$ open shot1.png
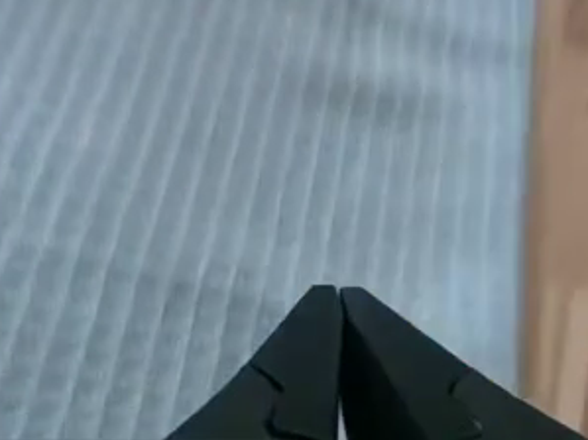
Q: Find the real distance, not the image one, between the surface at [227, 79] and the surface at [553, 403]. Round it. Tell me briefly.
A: About 13 centimeters, straight-line.
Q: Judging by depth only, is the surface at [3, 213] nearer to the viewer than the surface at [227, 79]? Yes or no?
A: Yes
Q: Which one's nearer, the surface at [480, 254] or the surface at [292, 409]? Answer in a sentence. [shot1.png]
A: The surface at [292, 409] is closer.
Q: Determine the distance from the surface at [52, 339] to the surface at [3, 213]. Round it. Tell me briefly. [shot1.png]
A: Around 3 centimeters, point to point.
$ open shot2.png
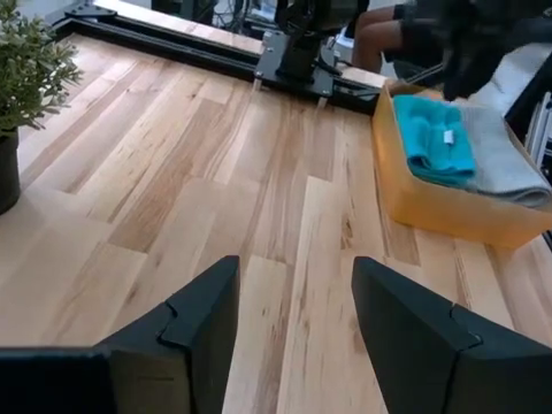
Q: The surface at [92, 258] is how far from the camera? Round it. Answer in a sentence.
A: That's 31 centimeters.
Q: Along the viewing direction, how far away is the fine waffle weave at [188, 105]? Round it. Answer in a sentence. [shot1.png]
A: The fine waffle weave at [188, 105] sits about 18 centimeters away.
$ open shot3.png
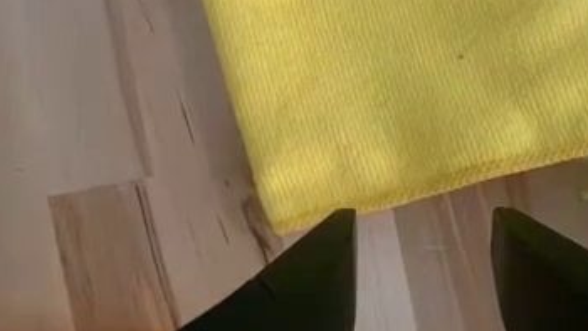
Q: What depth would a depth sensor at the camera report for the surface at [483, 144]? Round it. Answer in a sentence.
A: I'd say 18 centimeters.
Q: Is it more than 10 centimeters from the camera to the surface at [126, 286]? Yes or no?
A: Yes
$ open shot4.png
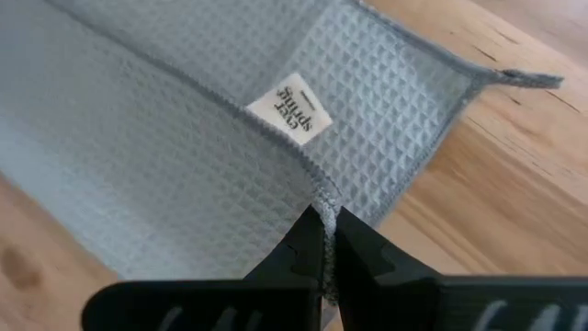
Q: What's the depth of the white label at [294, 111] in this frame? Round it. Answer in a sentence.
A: I'd say 17 centimeters.
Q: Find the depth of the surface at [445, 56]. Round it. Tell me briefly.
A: About 16 centimeters.
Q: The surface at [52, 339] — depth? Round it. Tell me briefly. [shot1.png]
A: Estimated at 15 centimeters.
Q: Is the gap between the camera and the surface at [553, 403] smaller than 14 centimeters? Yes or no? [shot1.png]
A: No
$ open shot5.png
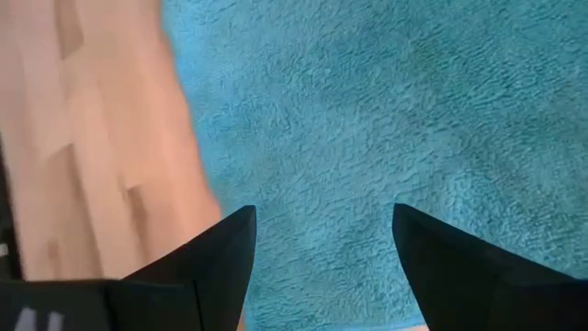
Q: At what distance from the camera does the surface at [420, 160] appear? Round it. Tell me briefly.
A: Maybe 15 centimeters.
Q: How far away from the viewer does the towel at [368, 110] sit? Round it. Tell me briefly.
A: Estimated at 16 centimeters.
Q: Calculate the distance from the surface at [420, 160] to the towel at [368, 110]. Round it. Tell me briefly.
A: About 4 centimeters apart.
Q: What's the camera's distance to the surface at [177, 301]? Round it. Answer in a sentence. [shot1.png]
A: The depth is 16 centimeters.
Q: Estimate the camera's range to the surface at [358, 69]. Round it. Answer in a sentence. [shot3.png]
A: The camera is 19 centimeters from the surface at [358, 69].
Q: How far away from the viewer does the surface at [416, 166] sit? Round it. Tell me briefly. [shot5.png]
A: Looks like 15 centimeters.
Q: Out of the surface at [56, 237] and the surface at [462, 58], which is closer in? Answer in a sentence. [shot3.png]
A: The closer one is the surface at [462, 58].
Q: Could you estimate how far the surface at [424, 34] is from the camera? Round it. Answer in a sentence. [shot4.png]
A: The camera is 16 centimeters from the surface at [424, 34].
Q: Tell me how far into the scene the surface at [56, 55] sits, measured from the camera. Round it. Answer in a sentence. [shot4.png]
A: The depth is 19 centimeters.
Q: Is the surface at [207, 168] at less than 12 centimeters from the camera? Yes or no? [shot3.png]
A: No
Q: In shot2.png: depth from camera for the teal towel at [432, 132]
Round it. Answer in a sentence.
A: Its depth is about 47 centimeters.
